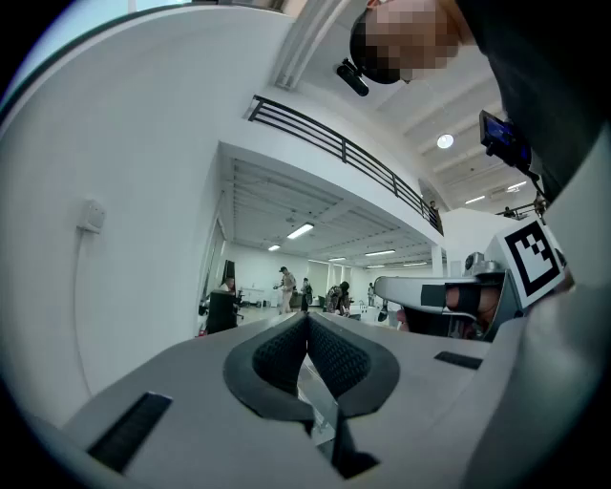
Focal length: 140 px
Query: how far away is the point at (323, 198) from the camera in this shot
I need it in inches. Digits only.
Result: 96.6
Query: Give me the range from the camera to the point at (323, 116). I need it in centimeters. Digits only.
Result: 237.4
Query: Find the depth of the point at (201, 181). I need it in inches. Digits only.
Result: 44.3
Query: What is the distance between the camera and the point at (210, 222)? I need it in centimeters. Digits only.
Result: 189.2
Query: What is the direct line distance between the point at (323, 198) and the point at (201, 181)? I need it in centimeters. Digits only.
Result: 186.3
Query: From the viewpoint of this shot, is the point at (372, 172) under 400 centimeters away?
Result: Yes.
